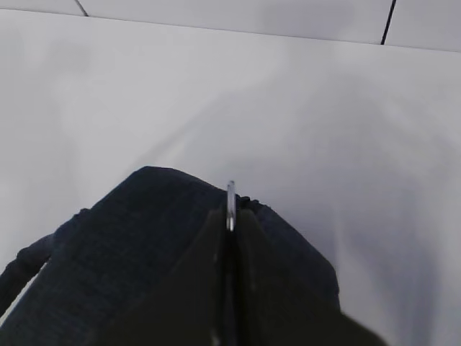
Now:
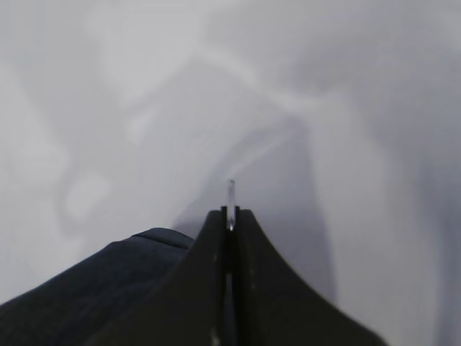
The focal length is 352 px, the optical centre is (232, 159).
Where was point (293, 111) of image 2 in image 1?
[306, 154]
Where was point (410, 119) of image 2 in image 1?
[390, 173]
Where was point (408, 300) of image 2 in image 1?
[377, 303]
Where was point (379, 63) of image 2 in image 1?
[371, 132]
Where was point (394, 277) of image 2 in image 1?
[369, 285]
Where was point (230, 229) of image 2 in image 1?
on the gripper
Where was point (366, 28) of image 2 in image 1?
[365, 108]
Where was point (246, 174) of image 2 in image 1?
[264, 193]
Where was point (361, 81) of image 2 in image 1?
[358, 142]
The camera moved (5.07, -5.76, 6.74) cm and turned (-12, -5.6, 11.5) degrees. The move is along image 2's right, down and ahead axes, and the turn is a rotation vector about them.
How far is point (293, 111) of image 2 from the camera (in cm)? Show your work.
In image 1: (306, 154)
Lens distortion: small
With the camera's turn undone = (306, 154) rotated by (12, 5.6, -11.5) degrees = (335, 59)
Parallax in y = 59 - 111 = -52 px
Pixels from centre = 59 - 159 = -100 px
Depth = (focal length * move down - pixels from centre * move ahead) / parallax = (352 * (-5.76) - (-100) * 6.74) / (-52) = (-2027.52 - (-674)) / (-52) = -1353.52 / (-52) = 26.0 cm
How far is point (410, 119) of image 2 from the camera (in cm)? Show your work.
In image 1: (390, 173)
Lens distortion: small
With the camera's turn undone = (390, 173) rotated by (12, 5.6, -11.5) degrees = (430, 60)
Parallax in y = 60 - 119 = -59 px
Pixels from centre = 60 - 159 = -99 px
Depth = (focal length * move down - pixels from centre * move ahead) / parallax = (352 * (-5.76) - (-99) * 6.74) / (-59) = (-2027.52 - (-667.26)) / (-59) = -1360.26 / (-59) = 23.1 cm
